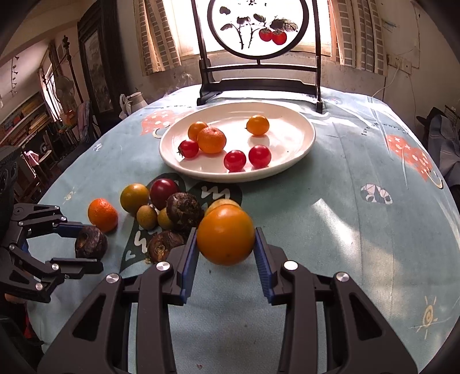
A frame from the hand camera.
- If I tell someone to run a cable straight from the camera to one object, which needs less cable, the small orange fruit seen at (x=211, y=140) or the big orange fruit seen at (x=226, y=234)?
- The big orange fruit.
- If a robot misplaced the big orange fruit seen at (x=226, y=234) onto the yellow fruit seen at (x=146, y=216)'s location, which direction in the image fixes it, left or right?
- Right.
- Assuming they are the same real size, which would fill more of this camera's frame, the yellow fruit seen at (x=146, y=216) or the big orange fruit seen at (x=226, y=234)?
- The big orange fruit.
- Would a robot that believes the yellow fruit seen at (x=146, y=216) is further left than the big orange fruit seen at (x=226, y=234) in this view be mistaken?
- No.
